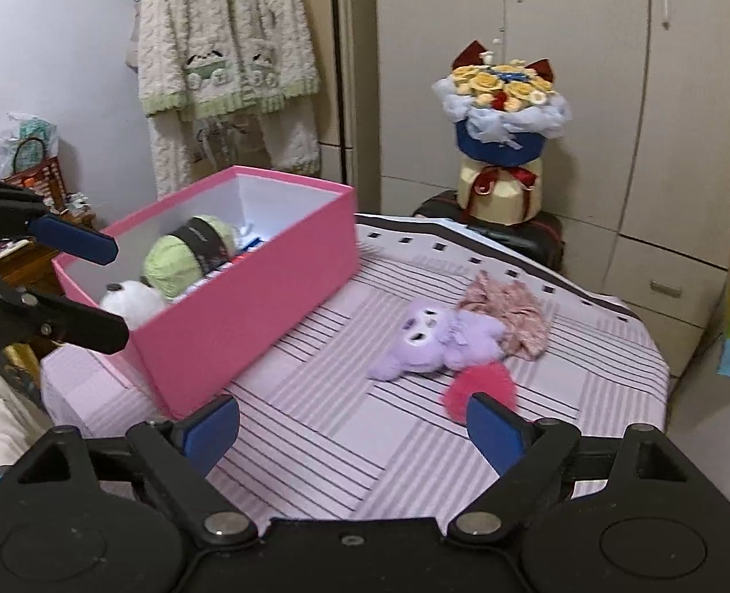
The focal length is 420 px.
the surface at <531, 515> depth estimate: 2.3 inches
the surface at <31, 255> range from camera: 40.1 inches
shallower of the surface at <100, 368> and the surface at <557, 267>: the surface at <100, 368>
